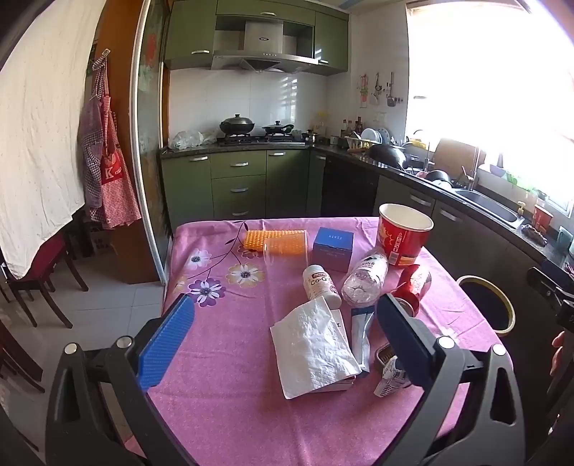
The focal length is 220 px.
(1) Say whether the crumpled white paper napkin near <312, 344> sits closer to the lens than the white supplement bottle near <321, 285> does. Format: JSON
Solution: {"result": true}
(2) The spot at pixel <234, 387> is how far from the camera, in millimeters? Format: JSON
Solution: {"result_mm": 220}
(3) What's the distance between the crumpled white paper napkin near <312, 344> and the spot at pixel <142, 168>, in millimeters? Format: JSON
Solution: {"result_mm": 1332}
(4) Does the spot at pixel <195, 130> lie beyond 2600mm of the camera? Format: JSON
Solution: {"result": false}
(5) What's the camera depth reading for the spot at pixel <288, 233>, in millimeters? Format: JSON
Solution: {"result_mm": 508}
(6) For the log: distance between the spot at pixel <177, 135> and the white supplement bottle near <321, 285>, in millimeters? Format: JSON
Solution: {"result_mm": 2012}
